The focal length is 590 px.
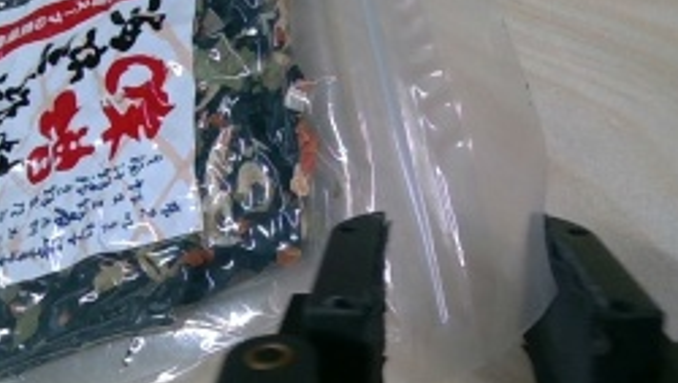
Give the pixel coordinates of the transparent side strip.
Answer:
(440, 229)

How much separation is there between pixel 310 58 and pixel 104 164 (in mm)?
60

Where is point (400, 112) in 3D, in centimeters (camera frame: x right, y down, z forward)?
(1.5, -1.9, 14.4)

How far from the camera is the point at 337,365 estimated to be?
0.074 m

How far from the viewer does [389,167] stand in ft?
0.460

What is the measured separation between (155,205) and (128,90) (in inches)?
1.44

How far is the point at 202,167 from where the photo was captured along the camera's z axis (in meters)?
0.148

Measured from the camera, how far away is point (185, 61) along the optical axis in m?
0.163

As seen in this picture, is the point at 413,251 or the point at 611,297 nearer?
the point at 611,297

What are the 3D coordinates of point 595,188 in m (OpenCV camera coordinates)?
(0.054, -0.001, 0.120)

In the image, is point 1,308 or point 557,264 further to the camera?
point 1,308

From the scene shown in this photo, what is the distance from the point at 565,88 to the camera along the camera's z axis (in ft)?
0.431

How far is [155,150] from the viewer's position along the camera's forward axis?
15.4cm

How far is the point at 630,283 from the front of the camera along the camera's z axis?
0.238 feet

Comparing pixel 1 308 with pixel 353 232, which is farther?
pixel 1 308

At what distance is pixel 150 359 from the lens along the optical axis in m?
0.143

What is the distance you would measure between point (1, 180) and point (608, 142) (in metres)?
0.161

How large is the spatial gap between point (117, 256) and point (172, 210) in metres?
0.017
